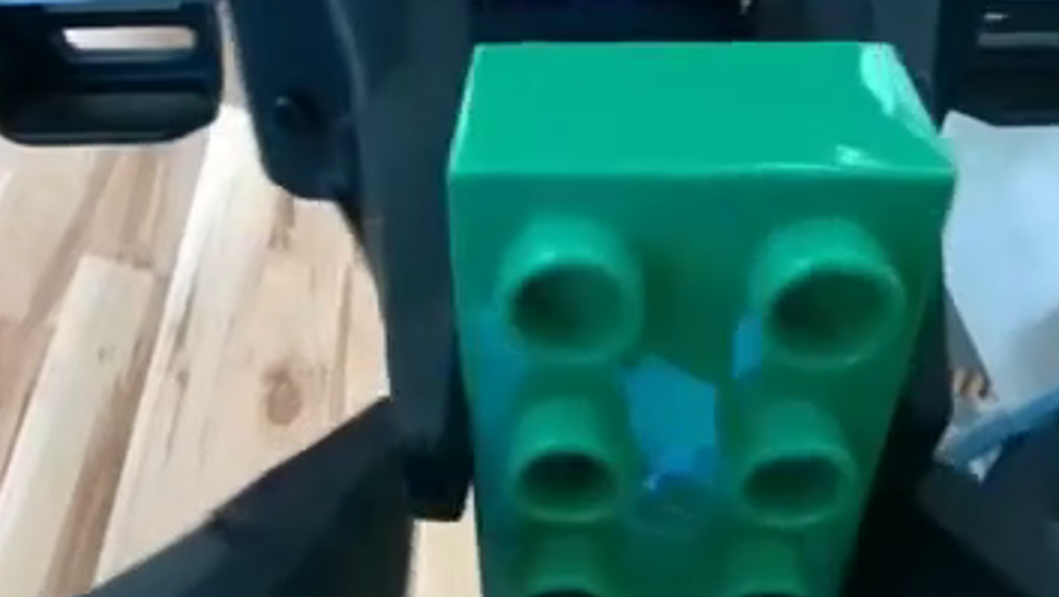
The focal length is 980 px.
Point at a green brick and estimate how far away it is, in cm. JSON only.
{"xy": [697, 184], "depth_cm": 6.3}
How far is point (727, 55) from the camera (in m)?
0.07
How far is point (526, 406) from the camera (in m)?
0.07
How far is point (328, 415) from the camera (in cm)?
48.2
